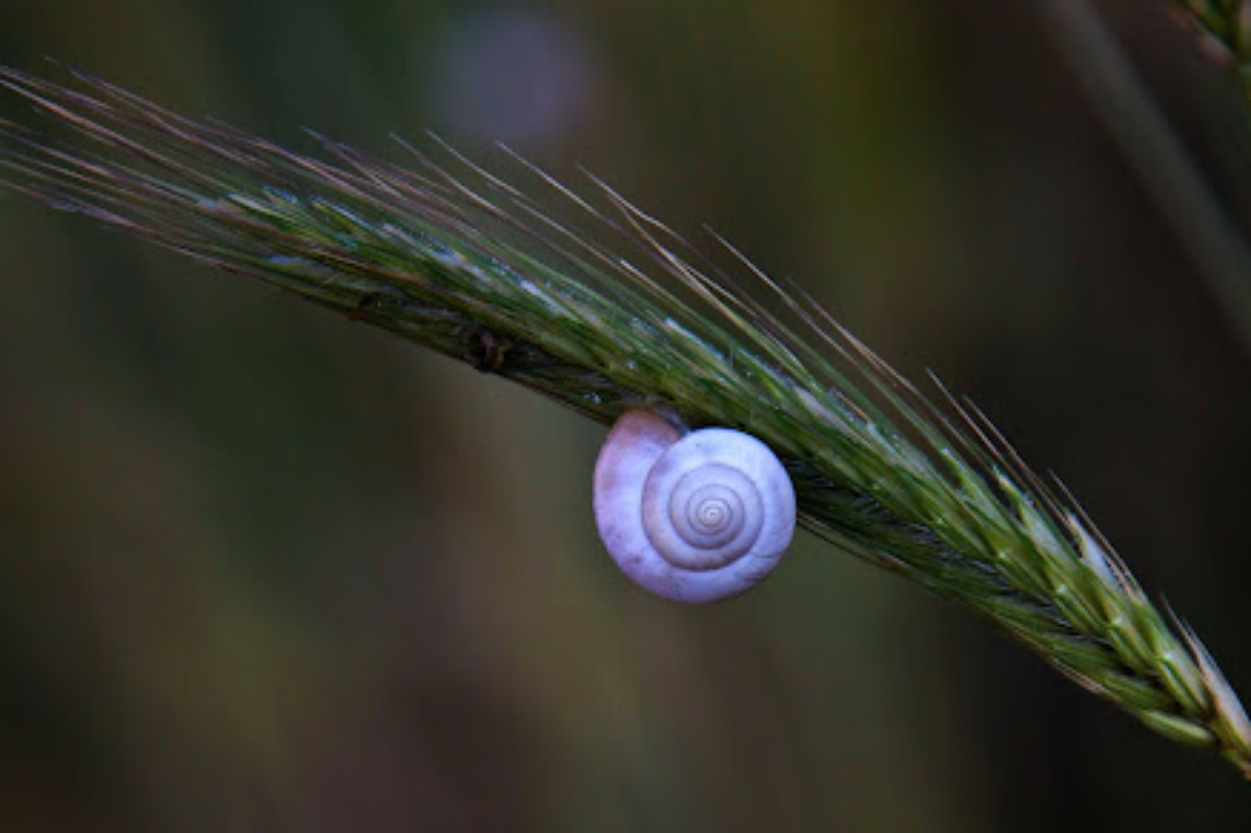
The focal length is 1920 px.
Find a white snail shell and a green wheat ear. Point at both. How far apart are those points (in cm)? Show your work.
White snail shell: pixel (691, 508), depth ≈ 11.4 cm
Green wheat ear: pixel (625, 356), depth ≈ 11.0 cm
Difference in the image plane ≈ 0.9 cm
Depth difference = 11.4 - 11.0 = 0.4 cm
Total distance = sqrt(difference in the image plane^2 + depth difference^2) = sqrt(0.9^2 + 0.4^2) = 1.0 cm
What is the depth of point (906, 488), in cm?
10.7
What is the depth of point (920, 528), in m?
0.110
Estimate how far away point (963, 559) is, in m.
0.108
